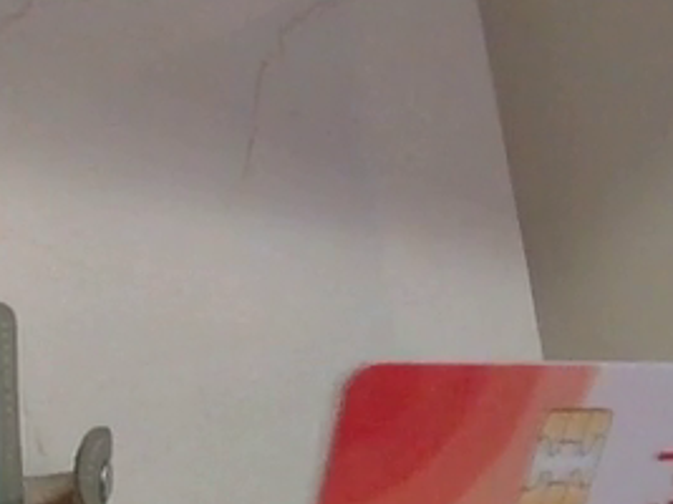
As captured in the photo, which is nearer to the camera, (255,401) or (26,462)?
(26,462)

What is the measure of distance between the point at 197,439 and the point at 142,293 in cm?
4.7

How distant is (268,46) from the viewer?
38.8 centimetres

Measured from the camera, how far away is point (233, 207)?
0.34 metres

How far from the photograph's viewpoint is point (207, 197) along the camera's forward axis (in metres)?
0.33

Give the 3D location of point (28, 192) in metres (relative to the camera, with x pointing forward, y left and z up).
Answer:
(0.250, 0.079, 0.016)

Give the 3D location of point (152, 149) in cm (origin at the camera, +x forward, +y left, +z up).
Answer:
(30.4, 5.7, 3.1)

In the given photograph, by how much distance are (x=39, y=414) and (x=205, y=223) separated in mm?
105

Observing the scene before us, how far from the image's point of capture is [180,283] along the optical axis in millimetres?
301

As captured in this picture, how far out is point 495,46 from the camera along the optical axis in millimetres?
718

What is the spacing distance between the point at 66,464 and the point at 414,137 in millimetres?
304

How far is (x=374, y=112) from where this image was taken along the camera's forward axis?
468 millimetres

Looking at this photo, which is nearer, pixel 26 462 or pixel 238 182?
pixel 26 462

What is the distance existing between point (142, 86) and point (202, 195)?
40mm

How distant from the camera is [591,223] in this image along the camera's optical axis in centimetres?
68.3

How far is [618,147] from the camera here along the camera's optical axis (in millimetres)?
679

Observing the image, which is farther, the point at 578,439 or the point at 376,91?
the point at 376,91
